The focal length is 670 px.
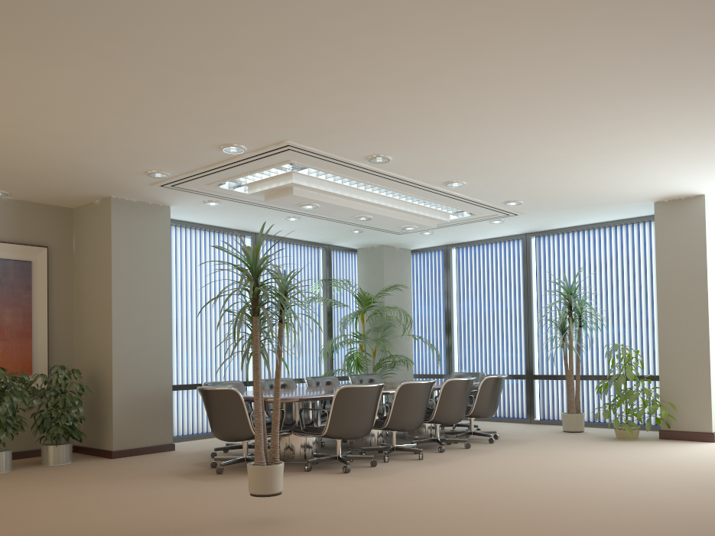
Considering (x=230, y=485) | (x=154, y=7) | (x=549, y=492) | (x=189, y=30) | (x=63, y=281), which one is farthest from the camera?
(x=63, y=281)

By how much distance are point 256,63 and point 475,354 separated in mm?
7886

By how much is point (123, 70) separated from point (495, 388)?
225 inches

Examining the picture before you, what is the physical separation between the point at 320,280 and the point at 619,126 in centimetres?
653

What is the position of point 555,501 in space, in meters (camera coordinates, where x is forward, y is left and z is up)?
(4.94, -1.50, -1.76)

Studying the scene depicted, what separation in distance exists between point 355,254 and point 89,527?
8.31 meters

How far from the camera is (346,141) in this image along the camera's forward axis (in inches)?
242

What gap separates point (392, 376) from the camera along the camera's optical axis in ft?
37.9

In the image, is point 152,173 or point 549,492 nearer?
point 549,492

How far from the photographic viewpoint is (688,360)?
830cm

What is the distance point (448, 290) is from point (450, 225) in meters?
1.98

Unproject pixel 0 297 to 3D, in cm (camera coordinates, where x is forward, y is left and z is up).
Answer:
(775, 409, -34)

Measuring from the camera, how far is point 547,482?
18.7ft

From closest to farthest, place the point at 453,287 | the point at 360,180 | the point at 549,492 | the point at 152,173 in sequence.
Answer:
the point at 549,492, the point at 152,173, the point at 360,180, the point at 453,287

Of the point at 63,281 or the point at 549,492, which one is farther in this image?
the point at 63,281

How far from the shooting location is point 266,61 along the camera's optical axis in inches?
178

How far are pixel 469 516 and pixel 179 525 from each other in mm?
1992

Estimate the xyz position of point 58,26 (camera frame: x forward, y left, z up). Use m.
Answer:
(4.02, 1.70, 1.37)

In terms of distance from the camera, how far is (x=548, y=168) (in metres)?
7.14

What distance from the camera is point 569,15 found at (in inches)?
157

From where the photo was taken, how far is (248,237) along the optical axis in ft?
34.2

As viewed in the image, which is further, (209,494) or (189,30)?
(209,494)

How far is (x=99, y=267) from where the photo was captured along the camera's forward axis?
8.05 meters
